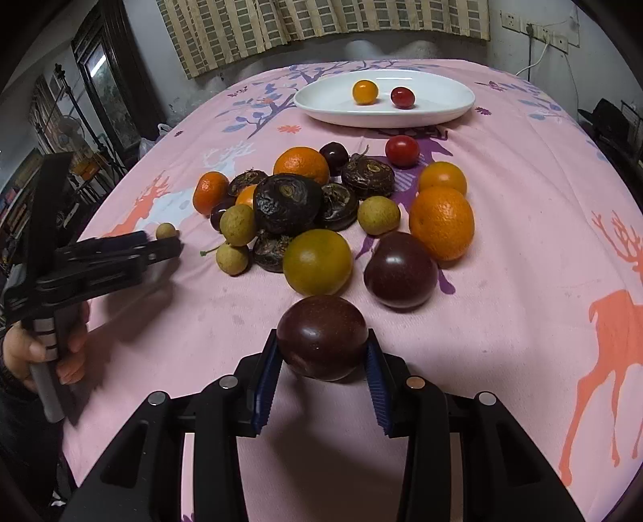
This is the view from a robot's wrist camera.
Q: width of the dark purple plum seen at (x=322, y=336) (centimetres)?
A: Around 3.8 centimetres across.
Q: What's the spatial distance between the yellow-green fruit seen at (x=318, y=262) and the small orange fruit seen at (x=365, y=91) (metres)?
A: approx 0.290 metres
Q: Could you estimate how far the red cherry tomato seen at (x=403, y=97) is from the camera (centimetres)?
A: About 24.5 centimetres from the camera.
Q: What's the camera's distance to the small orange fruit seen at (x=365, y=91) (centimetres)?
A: The camera is 27.0 centimetres from the small orange fruit seen at (x=365, y=91).
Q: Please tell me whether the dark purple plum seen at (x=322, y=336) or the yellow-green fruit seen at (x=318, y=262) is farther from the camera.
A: Probably the yellow-green fruit.
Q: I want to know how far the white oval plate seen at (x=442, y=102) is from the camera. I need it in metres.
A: The depth is 0.263 metres.
